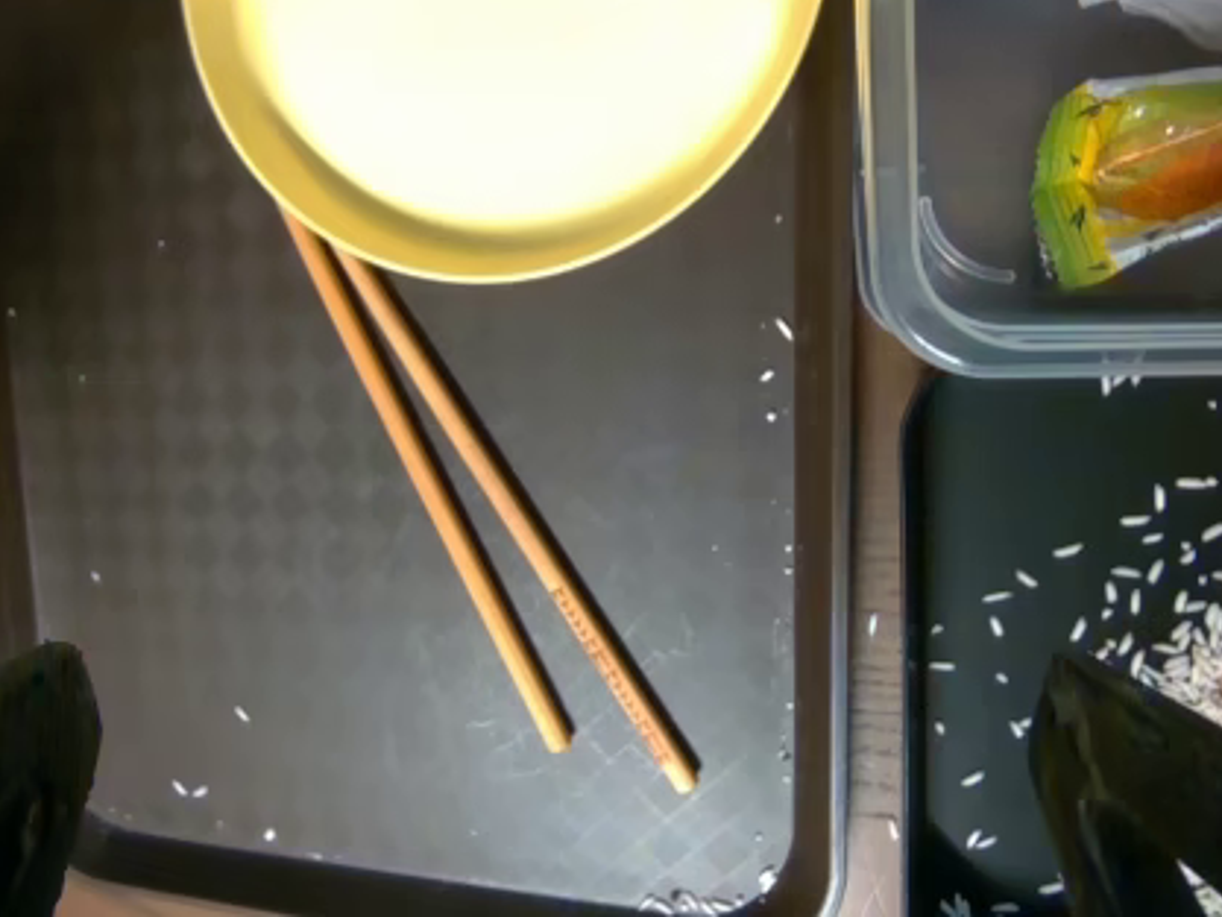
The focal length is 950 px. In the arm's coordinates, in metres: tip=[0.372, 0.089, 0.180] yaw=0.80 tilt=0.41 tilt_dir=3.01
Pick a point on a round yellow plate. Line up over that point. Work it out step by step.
Round yellow plate: pixel (496, 36)
Where the gripper would land: (718, 444)
Error right in the picture ≈ -0.067 m
Error up in the picture ≈ 0.118 m
Picture right, in the arm's axes = (cos(yaw), sin(yaw)) = (cos(0.80), sin(0.80)) = (0.697, 0.717)
Picture up, in the arm's axes = (-sin(yaw), cos(yaw)) = (-0.717, 0.697)
Move = error right * picture right + error up * picture up = -0.067 * (0.697, 0.717) + 0.118 * (-0.717, 0.697) = (-0.131, 0.034) m
Target = tip + move = (0.372, 0.089) + (-0.131, 0.034) = (0.241, 0.123) m
Distance to move = sqrt((-0.131)^2 + 0.034^2) = 0.135 m
Lined up already (within 0.02 m)? 0.135 >= 0.02, so no
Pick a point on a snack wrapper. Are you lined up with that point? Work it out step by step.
Snack wrapper: pixel (1182, 150)
Where the gripper would land: (718, 444)
Error right in the picture ≈ 0.107 m
Error up in the picture ≈ 0.078 m
Picture right, in the arm's axes = (cos(yaw), sin(yaw)) = (cos(0.80), sin(0.80)) = (0.697, 0.717)
Picture up, in the arm's axes = (-sin(yaw), cos(yaw)) = (-0.717, 0.697)
Move = error right * picture right + error up * picture up = 0.107 * (0.697, 0.717) + 0.078 * (-0.717, 0.697) = (0.019, 0.131) m
Target = tip + move = (0.372, 0.089) + (0.019, 0.131) = (0.391, 0.220) m
Distance to move = sqrt(0.019^2 + 0.131^2) = 0.132 m
Lined up (within 0.02 m)? 0.132 >= 0.02, so no
